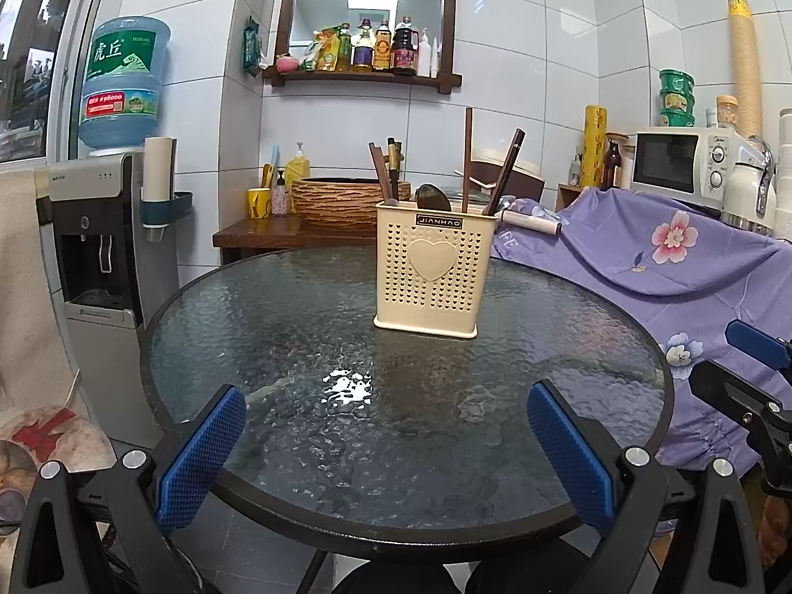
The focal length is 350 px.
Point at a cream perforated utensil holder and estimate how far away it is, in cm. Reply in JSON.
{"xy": [434, 256], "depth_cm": 40.5}
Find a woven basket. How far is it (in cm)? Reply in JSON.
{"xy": [325, 201], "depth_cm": 96.5}
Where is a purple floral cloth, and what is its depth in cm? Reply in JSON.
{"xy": [686, 274], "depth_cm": 63.8}
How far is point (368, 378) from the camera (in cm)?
34.2
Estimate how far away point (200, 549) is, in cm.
62.4
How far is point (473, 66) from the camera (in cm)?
121.6
